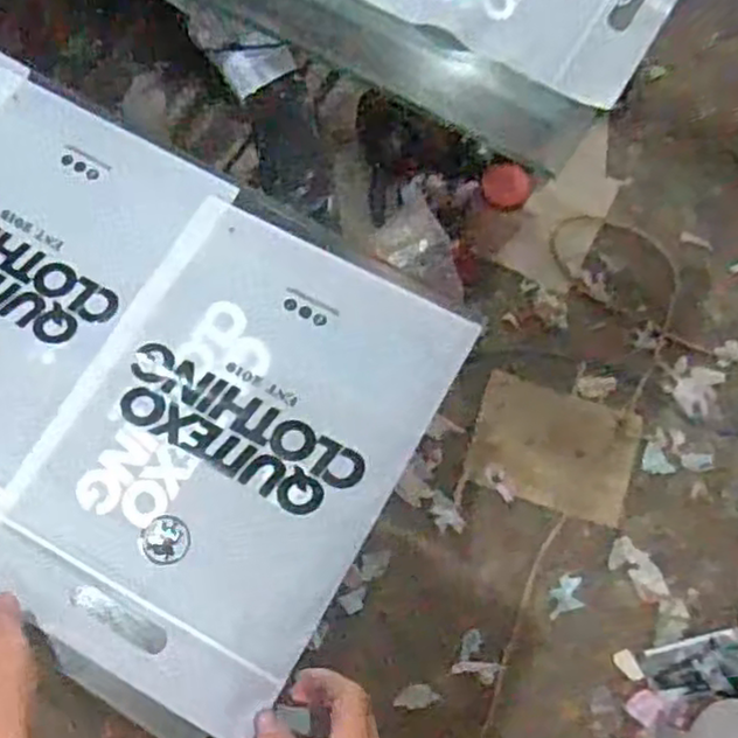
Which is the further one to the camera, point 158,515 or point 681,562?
point 681,562

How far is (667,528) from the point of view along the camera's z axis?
1510 millimetres

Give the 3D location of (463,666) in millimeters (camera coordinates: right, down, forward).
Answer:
(164, 531, 1391)

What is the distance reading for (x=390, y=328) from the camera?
2.135ft

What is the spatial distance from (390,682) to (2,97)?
1.100 m

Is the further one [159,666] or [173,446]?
[173,446]

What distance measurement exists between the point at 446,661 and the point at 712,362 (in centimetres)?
78.6

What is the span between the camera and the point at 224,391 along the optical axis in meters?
0.613

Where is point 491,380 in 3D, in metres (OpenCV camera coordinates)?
(0.228, 0.033, 1.627)

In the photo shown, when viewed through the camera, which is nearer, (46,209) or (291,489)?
(291,489)

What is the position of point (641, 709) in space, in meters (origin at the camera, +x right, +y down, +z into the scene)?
(0.454, 0.580, 1.356)

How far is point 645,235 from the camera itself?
1777 millimetres

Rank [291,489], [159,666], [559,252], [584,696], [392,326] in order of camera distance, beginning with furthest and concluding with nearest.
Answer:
[559,252] → [584,696] → [392,326] → [291,489] → [159,666]

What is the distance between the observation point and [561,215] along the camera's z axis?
1.727 m

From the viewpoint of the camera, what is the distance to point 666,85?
1901 mm

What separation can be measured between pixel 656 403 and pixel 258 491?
120.9cm

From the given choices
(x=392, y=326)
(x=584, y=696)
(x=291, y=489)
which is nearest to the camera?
(x=291, y=489)

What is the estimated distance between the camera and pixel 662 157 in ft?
5.878

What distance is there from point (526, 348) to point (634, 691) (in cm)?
66.2

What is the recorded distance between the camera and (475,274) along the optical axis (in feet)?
5.552

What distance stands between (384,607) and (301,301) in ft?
3.002

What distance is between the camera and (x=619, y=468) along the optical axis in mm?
1558

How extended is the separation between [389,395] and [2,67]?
1.483 ft
